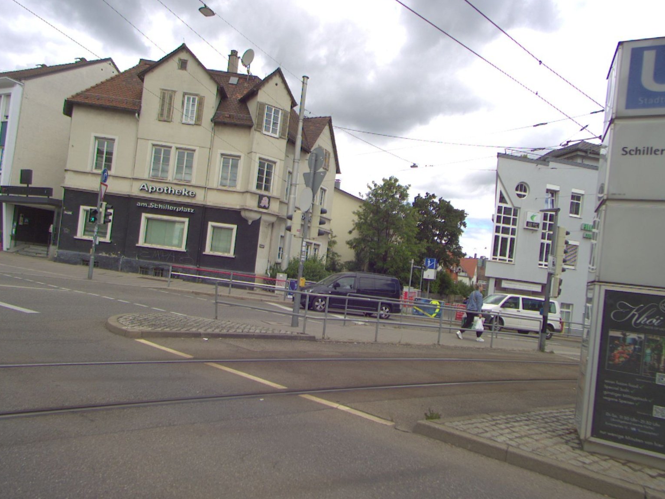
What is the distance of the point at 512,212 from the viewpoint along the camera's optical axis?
27263 mm

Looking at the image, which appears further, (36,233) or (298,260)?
(36,233)

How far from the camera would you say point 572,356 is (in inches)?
478

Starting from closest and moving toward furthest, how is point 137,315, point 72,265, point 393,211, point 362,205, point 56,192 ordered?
point 137,315 → point 72,265 → point 56,192 → point 393,211 → point 362,205

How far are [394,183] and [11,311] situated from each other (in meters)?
32.6

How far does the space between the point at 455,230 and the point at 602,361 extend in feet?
156

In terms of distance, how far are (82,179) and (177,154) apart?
5402 millimetres

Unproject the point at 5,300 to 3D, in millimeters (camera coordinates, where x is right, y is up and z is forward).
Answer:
(-6646, -1001, 8589)

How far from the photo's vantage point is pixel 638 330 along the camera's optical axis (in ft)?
12.6

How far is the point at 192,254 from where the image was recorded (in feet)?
79.1

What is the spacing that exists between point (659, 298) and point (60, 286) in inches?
575

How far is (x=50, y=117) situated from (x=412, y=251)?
1130 inches

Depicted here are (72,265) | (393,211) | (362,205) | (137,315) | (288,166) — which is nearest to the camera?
(137,315)

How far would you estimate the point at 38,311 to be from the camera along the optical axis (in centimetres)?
784

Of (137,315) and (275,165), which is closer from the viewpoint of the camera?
(137,315)

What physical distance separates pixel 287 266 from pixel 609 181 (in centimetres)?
2196

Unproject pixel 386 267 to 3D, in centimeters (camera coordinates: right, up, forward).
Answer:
(460, -147, 3658)

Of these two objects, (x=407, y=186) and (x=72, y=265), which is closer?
(x=72, y=265)

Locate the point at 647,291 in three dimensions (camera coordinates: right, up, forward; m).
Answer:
(2.82, -0.36, 3.85)

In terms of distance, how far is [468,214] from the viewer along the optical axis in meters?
51.8

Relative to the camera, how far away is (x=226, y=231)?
24.7 meters

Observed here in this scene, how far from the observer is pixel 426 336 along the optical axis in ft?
38.6

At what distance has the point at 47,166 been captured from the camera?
2825 centimetres
